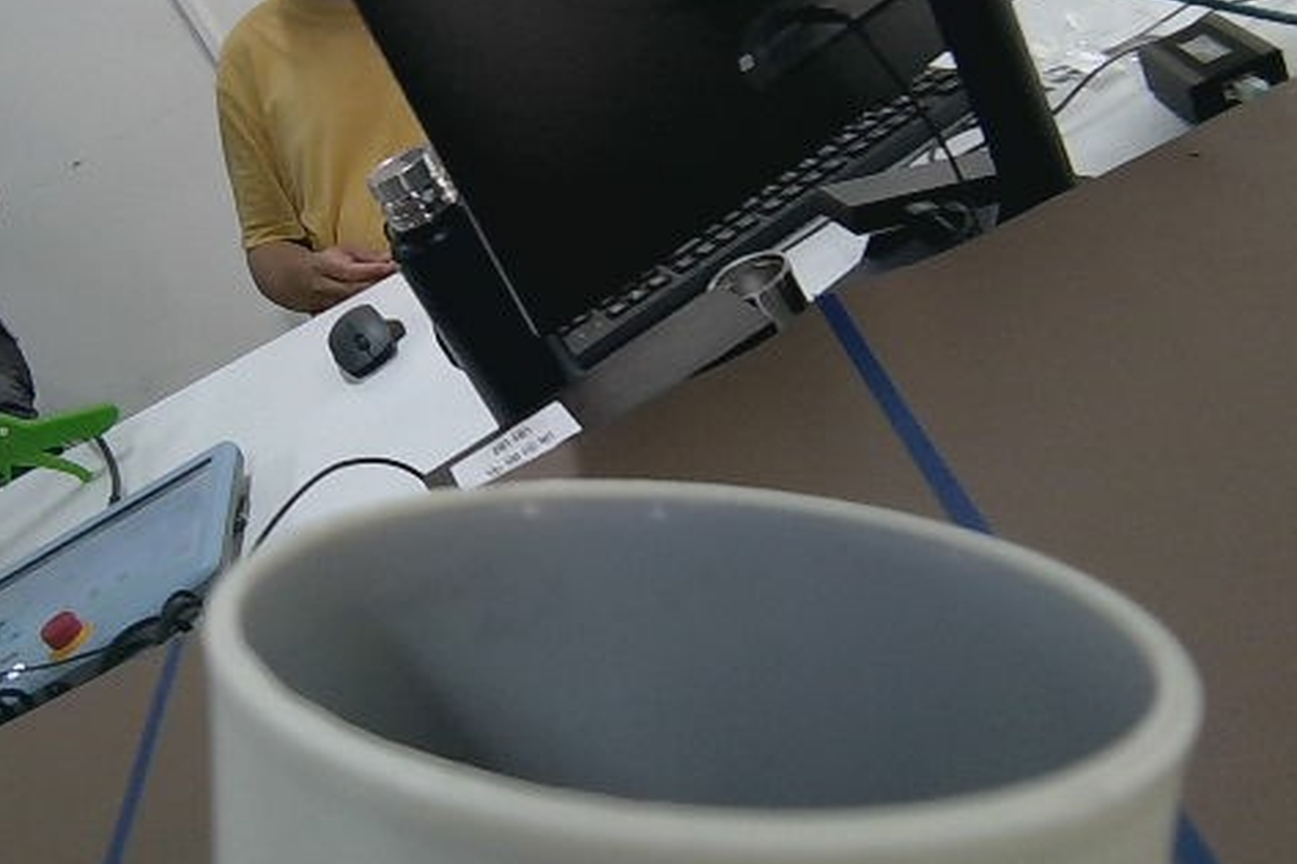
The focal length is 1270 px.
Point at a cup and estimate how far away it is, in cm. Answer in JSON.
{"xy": [588, 758], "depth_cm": 15.5}
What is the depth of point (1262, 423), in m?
0.444
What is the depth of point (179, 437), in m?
1.278
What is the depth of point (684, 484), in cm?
58.8
